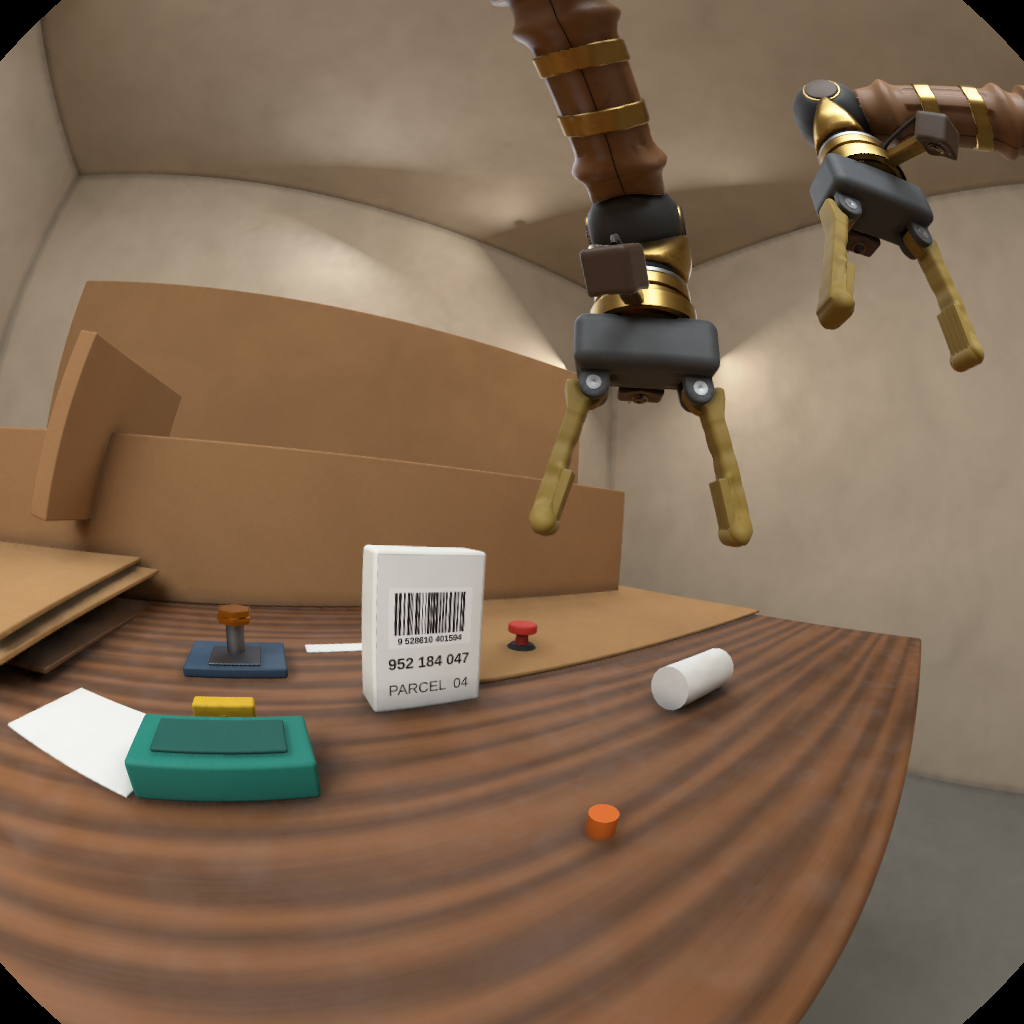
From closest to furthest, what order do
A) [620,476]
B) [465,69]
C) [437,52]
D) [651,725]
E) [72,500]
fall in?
[651,725] < [72,500] < [437,52] < [465,69] < [620,476]

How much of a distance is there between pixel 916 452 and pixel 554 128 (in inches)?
77.10

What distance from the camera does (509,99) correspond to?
1001 mm

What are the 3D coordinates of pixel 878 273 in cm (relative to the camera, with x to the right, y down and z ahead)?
(166.1, -108.1, 110.2)

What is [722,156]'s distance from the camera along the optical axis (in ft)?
3.66

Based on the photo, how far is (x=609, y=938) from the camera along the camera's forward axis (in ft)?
0.42

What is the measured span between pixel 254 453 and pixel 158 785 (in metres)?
0.71

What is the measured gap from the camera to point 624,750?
342mm

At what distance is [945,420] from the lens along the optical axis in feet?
3.09

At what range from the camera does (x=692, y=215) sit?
156.0 centimetres

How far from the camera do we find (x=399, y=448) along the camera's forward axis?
1623 mm

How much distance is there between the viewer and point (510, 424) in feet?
6.29

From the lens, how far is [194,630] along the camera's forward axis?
1.699 feet

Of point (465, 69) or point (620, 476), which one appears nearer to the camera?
point (465, 69)

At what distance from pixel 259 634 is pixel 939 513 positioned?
2.13 m

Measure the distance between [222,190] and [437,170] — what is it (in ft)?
3.58

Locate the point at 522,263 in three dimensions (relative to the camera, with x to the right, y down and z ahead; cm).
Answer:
(6.4, -150.5, 217.9)

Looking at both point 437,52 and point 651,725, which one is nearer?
point 651,725

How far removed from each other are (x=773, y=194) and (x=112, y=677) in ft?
8.42

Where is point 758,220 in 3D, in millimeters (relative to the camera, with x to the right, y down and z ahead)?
(1252, -1480, 1451)

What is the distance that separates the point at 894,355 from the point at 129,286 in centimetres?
313.1

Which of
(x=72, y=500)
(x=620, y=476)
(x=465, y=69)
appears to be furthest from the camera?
(x=620, y=476)

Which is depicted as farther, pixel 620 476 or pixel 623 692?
pixel 620 476
